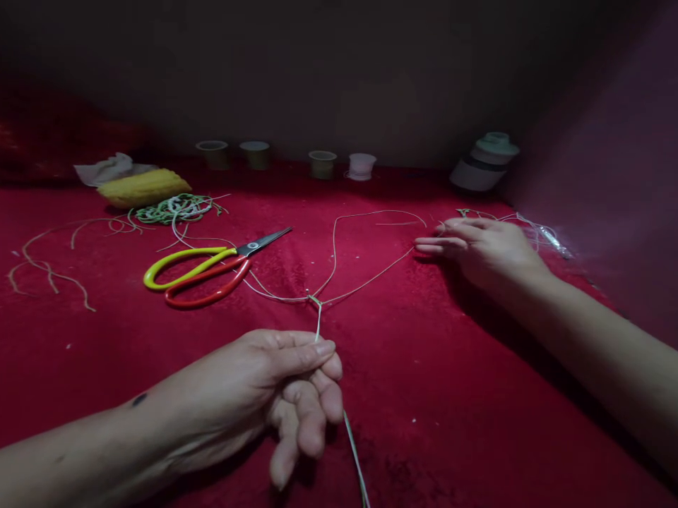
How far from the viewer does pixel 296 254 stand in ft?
0.879

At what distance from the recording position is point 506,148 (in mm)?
330

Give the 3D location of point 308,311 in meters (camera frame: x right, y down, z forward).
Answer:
(-0.029, 0.073, 0.217)

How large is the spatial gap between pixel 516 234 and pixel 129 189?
0.437 metres

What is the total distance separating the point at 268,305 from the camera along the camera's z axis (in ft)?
0.722

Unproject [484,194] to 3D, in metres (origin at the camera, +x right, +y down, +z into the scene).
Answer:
(0.264, -0.145, 0.397)

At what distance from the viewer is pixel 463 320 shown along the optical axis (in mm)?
221

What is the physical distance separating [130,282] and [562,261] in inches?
19.88

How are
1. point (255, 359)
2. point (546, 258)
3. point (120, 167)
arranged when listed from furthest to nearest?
point (120, 167)
point (546, 258)
point (255, 359)

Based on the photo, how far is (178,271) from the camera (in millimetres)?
245

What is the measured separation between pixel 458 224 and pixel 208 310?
0.277 meters

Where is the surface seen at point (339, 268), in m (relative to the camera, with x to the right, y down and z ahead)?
(0.001, 0.023, 0.258)

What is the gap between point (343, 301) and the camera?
22.8 cm

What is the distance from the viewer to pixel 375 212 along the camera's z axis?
1.109ft

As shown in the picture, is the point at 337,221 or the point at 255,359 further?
the point at 337,221

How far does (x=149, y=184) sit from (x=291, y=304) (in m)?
0.279

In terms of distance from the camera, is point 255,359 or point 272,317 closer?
point 255,359

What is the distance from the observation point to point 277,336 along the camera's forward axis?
0.540ft

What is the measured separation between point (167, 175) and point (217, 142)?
0.141 m

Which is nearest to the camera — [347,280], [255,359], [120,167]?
[255,359]

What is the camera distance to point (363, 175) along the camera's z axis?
403mm

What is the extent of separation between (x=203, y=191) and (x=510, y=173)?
0.504m
